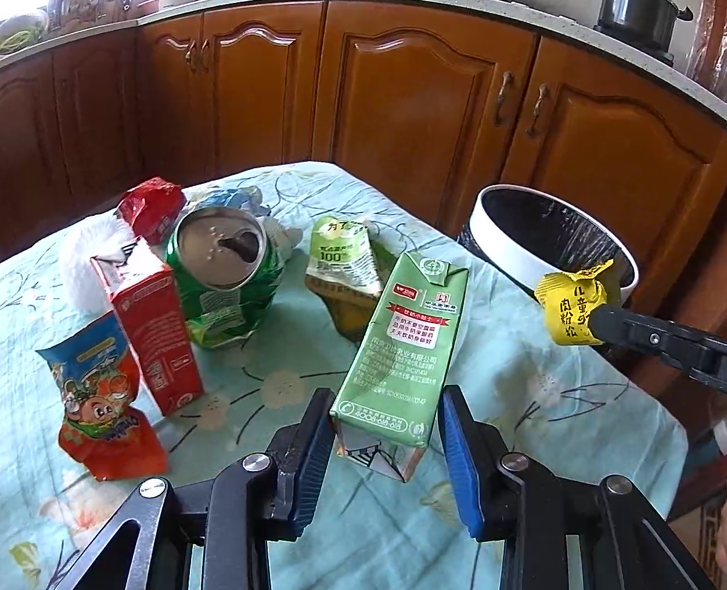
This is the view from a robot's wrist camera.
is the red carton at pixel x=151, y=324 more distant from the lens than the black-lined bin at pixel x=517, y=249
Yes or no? No
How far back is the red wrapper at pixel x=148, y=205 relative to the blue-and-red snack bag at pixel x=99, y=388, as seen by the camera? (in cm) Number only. 12.3
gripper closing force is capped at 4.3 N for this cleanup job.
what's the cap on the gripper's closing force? 4.3 N
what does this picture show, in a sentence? two robot-style grippers are picking up empty packaging from a cloth-covered table in a kitchen, with a trash bin close by.
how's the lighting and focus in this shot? it's fairly bright and mostly clear, with a little softness in the finer details.
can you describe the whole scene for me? a black gripper is holding a green drink carton over a table covered with a light blue floral cloth. crumpled wrappers, a red carton, a green can and a colorful snack bag are piled on the cloth, and another black gripper on the right holds a small yellow wrapper near a bin. brown wooden kitchen cabinets run along the back.
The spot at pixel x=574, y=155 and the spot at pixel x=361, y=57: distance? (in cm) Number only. 47.0
